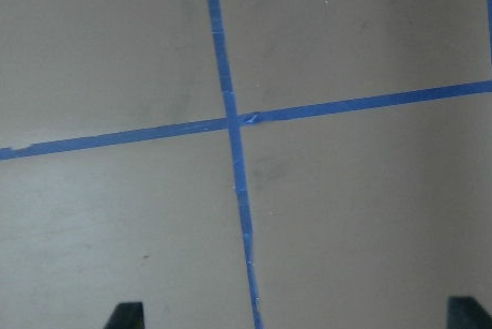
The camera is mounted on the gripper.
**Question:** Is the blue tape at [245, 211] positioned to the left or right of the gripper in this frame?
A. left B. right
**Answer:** A. left

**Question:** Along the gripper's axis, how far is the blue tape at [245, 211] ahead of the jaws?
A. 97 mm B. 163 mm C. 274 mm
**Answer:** C. 274 mm

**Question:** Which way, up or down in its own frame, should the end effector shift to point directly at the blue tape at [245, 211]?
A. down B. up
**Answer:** A. down

